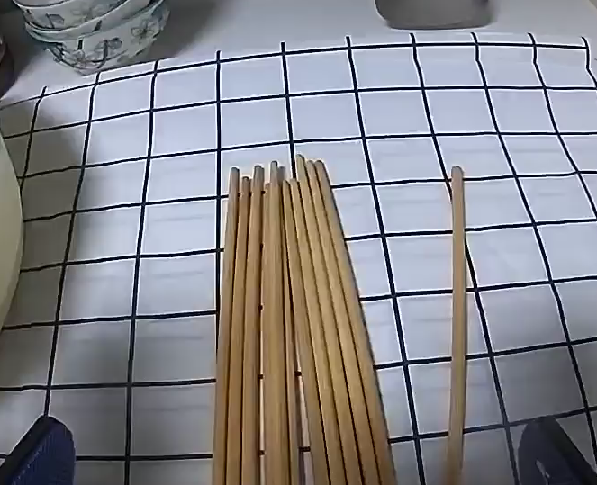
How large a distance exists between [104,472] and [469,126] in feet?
1.011

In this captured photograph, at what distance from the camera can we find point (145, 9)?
1.193ft

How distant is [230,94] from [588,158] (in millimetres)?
251

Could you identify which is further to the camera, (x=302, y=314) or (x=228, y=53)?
(x=228, y=53)

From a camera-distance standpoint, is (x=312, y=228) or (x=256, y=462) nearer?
(x=256, y=462)

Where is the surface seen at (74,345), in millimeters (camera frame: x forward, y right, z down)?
(283, -123, 55)

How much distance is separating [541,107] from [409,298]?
0.188m

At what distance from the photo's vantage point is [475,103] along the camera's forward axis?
367 millimetres

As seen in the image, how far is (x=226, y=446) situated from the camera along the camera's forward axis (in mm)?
250

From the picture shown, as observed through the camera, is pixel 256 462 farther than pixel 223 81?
No

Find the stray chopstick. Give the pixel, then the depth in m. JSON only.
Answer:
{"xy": [456, 372], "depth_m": 0.265}

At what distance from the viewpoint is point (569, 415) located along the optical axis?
0.821ft

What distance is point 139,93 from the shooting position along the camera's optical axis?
37.6cm

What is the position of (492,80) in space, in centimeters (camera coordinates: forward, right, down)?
(37.2, 13.9, -11.8)

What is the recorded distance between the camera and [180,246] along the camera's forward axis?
0.316 m

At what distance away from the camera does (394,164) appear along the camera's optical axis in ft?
1.130

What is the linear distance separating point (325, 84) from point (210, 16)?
0.494 feet

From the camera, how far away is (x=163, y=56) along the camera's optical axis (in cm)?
42.2
